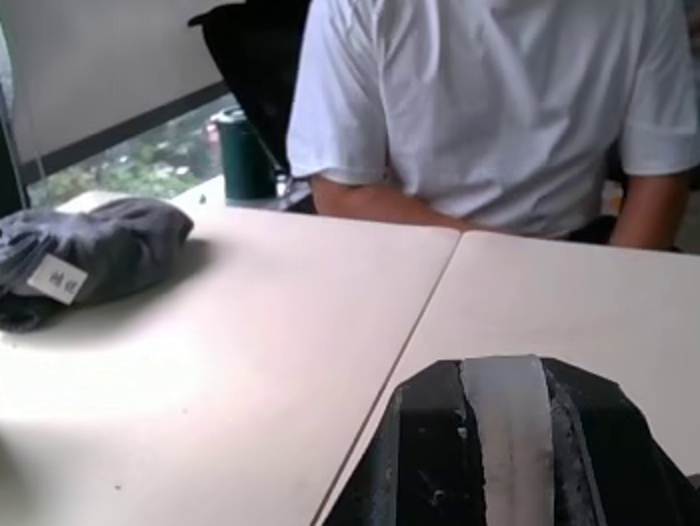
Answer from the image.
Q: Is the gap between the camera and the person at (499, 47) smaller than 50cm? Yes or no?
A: No
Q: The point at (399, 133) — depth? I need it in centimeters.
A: About 93.5cm
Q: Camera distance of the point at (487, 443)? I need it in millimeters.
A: About 82mm
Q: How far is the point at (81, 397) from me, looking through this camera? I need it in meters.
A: About 0.486m
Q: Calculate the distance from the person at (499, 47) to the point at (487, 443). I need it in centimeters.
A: About 86.9cm
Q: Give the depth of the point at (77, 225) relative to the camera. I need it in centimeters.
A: About 59.2cm
